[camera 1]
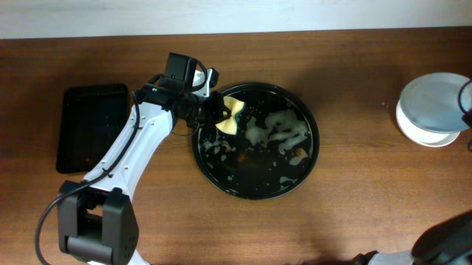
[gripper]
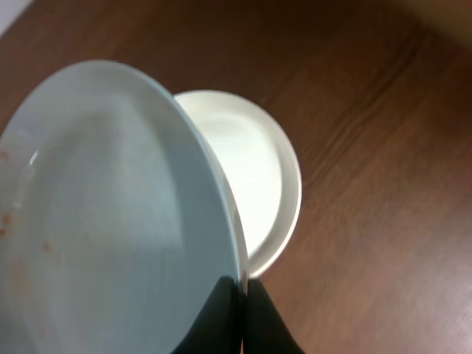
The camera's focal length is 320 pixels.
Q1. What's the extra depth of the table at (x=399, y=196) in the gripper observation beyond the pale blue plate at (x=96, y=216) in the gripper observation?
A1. About 0.144 metres.

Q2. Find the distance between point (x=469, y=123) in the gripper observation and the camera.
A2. About 0.275 metres.

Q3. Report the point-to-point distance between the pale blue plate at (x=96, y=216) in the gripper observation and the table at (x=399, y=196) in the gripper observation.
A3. About 0.247 metres.

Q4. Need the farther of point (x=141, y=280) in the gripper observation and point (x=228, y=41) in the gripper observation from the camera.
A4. Point (x=228, y=41) in the gripper observation.

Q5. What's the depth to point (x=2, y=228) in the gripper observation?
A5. About 0.148 metres.

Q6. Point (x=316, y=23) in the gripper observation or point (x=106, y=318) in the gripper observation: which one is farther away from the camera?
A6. Point (x=316, y=23) in the gripper observation.

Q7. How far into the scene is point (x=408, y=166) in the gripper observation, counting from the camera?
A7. About 0.278 metres.

